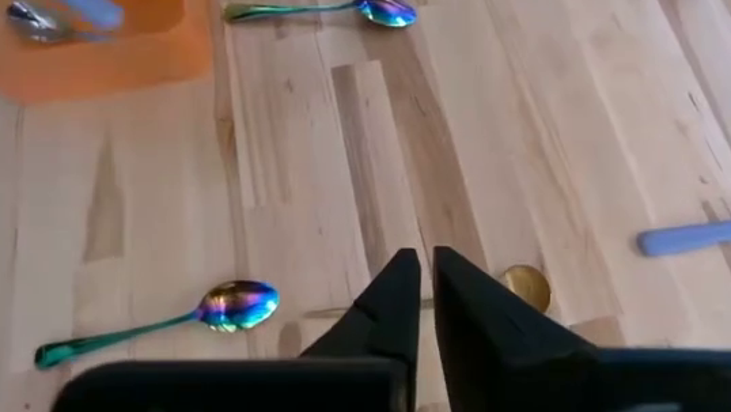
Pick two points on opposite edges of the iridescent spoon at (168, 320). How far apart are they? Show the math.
Physical size ≈ 17.5 cm
Opposite edges: (37, 350), (277, 296)
Apparent size = √((277 − 37)² + (350 − 296)²) = 246 px
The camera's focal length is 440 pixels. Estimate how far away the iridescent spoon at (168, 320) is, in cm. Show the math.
Distance from the camera = focal length × physical size ÷ apparent size = 440 × 17.5 ÷ 246 = 31.3 cm
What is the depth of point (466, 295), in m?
0.077
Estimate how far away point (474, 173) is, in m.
0.356
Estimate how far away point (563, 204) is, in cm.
34.8
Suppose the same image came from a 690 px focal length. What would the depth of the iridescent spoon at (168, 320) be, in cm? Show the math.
Distance from the camera = focal length × physical size ÷ apparent size = 690 × 17.5 ÷ 246 = 49.1 cm
